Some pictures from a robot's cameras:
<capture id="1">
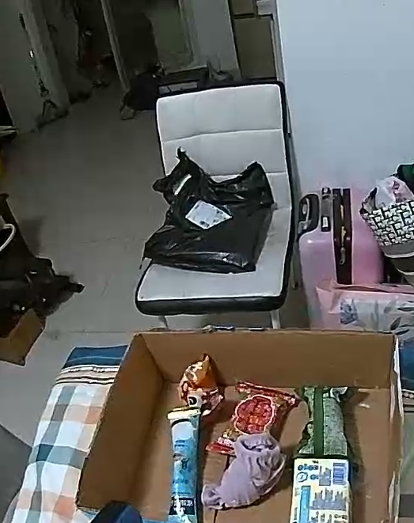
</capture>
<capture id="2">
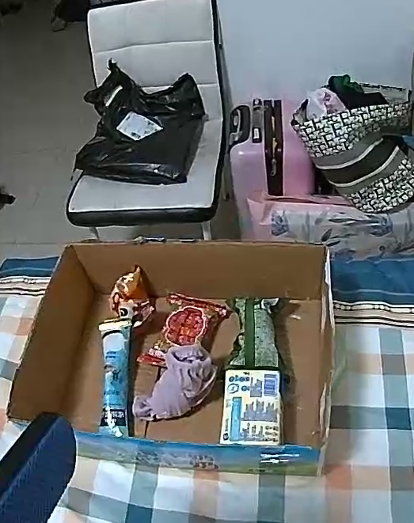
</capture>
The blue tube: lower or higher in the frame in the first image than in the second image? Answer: Lower.
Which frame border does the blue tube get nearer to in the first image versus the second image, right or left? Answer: Right.
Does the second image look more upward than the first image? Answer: No.
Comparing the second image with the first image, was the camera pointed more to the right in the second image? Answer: Yes.
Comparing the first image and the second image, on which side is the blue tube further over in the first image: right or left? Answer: Right.
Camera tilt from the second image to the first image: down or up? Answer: Up.
